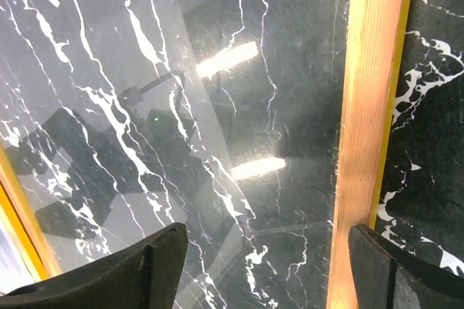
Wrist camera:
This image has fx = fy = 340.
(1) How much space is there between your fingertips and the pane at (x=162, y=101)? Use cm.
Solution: 9.8
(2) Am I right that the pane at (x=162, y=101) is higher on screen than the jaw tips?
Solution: yes
